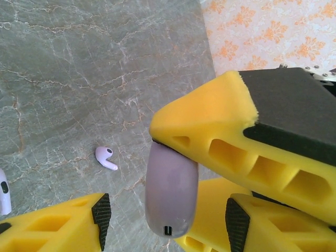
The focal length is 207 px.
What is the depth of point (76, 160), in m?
0.184
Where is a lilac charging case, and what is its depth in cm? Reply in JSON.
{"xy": [170, 184], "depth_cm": 7.2}
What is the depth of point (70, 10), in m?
0.209
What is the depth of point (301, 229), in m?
0.063
